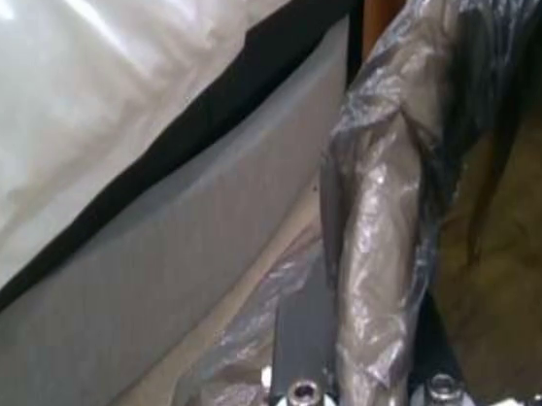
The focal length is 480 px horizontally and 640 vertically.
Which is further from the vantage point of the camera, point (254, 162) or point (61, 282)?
point (254, 162)

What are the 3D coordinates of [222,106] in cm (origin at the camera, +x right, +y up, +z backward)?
(-7.8, 12.0, -82.2)

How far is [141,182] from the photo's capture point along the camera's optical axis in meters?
0.675

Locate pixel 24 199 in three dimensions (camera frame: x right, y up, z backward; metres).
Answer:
(-0.226, 0.001, -0.458)

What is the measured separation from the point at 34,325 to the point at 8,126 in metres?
0.210

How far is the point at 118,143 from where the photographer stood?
0.561m

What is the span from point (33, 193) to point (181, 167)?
0.296 meters

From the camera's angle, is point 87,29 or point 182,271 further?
point 182,271

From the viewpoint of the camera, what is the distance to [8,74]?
0.415 metres

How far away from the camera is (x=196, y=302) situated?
0.782 m

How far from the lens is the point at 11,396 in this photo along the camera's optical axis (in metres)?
0.556

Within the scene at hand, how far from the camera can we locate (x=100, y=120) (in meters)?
0.522

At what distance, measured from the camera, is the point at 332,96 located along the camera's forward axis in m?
1.195

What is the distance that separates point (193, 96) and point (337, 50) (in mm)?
599

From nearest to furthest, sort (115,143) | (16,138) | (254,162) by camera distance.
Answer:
(16,138), (115,143), (254,162)

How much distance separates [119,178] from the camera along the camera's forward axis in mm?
629

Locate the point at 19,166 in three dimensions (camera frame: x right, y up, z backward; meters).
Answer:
(-0.222, 0.023, -0.443)

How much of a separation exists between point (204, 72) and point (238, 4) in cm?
9.5

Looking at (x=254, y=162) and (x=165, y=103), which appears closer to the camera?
(x=165, y=103)

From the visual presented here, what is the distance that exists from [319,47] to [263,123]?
334 mm

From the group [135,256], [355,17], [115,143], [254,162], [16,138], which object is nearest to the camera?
[16,138]

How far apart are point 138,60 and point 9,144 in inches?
6.50

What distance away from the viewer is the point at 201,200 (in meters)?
0.745
